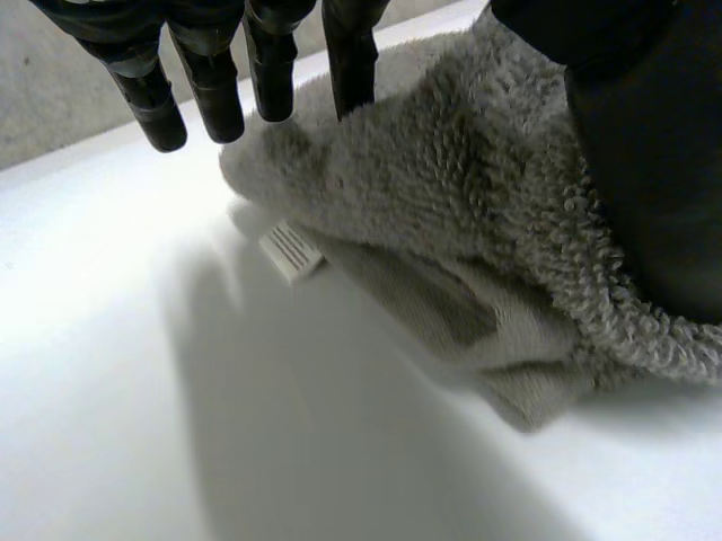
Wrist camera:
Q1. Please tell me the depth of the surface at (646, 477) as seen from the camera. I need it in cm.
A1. 15.4 centimetres or so.

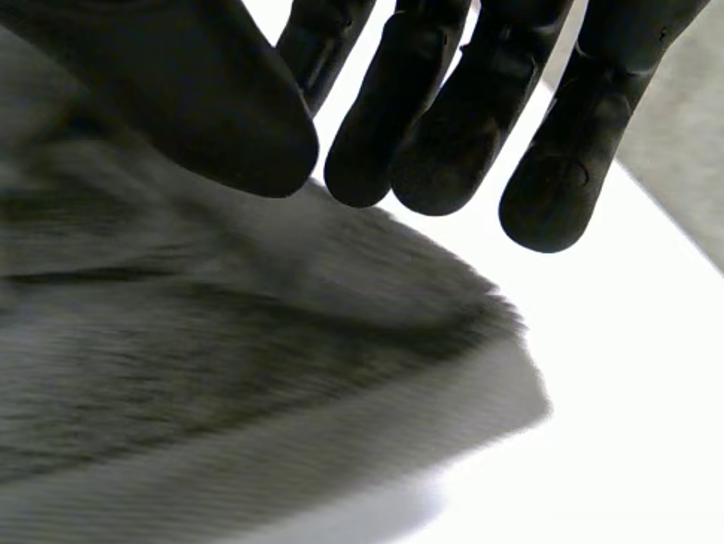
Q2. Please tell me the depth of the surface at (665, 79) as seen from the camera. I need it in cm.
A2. 54.4 centimetres or so.

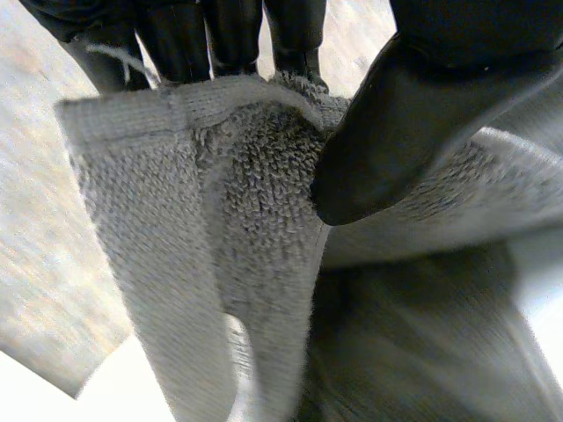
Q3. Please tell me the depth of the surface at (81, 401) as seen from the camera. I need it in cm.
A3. 50.6 centimetres or so.

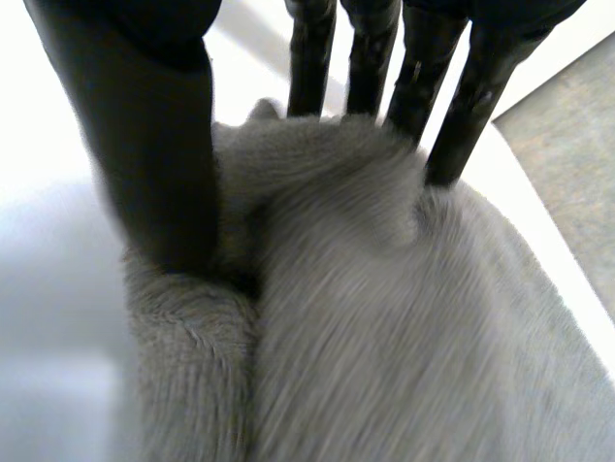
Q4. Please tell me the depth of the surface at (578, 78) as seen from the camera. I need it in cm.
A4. 70.2 centimetres or so.

